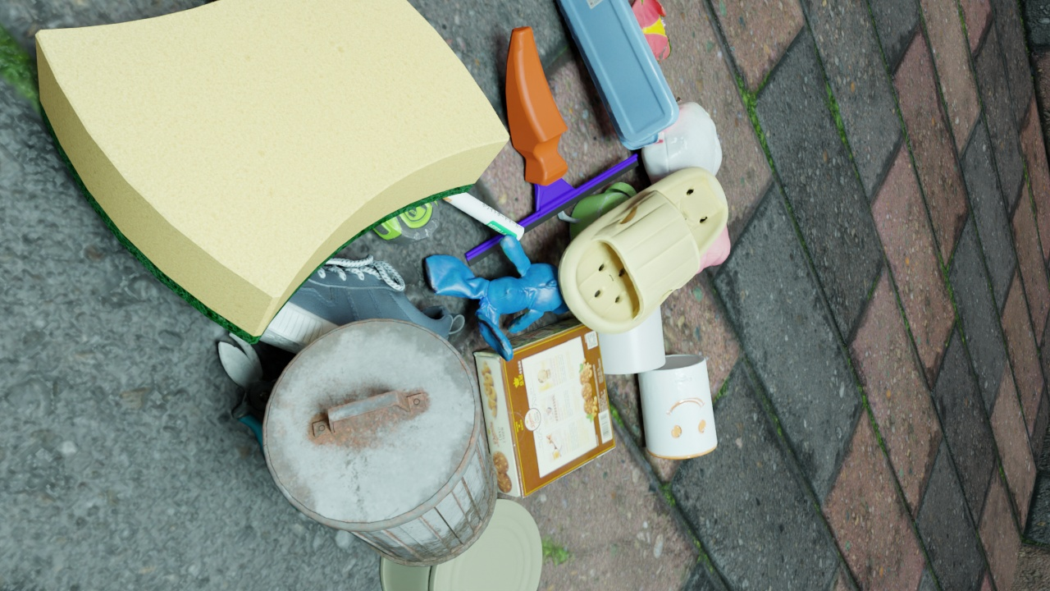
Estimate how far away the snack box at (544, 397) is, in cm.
76.0
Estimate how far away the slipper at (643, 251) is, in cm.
74.9
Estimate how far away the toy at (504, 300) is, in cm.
71.0
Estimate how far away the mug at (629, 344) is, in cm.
83.3
